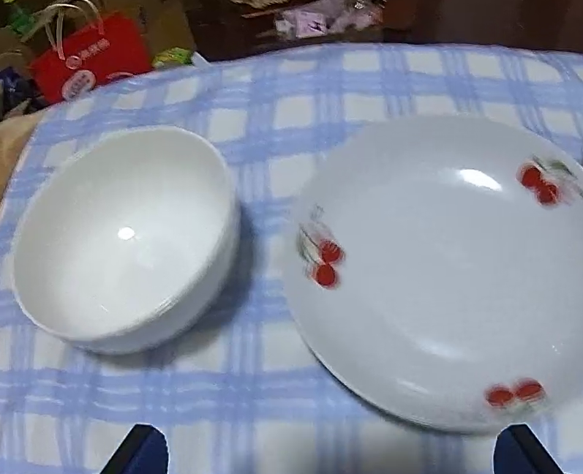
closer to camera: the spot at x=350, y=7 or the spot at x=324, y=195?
That would be the spot at x=324, y=195.
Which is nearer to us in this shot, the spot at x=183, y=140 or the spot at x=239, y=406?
the spot at x=239, y=406
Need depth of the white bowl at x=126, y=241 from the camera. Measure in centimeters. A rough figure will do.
Around 28 centimetres.
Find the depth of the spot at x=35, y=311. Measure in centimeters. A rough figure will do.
It's 21 centimetres away.
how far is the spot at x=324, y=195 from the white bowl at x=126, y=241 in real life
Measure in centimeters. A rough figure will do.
13 centimetres or so.
